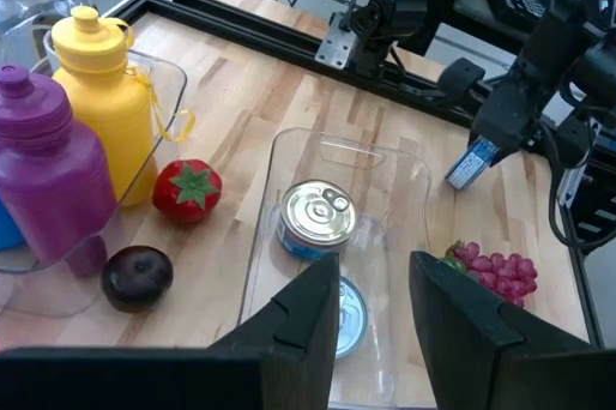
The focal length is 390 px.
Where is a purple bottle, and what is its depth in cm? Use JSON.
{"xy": [38, 158], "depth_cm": 25.4}
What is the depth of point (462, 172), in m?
0.540
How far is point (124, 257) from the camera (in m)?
0.327
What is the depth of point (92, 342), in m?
0.326
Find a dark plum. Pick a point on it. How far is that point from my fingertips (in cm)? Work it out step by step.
Where the fingertips would meet: at (378, 265), depth ≈ 11.0 cm
Dark plum: at (136, 276), depth ≈ 32.0 cm
Ahead = object depth − fingertip depth = 32.0 − 11.0 = 21.0 cm
Right of the fingertips ≈ -18.1 cm
Down from the fingertips ≈ 4.6 cm
Distance = √(ahead² + right² + down²) = √(21.0² + (-18.1)² + 4.6²) = 28.1 cm
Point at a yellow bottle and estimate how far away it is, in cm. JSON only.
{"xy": [107, 98], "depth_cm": 30.7}
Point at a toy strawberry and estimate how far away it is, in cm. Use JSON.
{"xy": [189, 191], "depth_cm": 37.8}
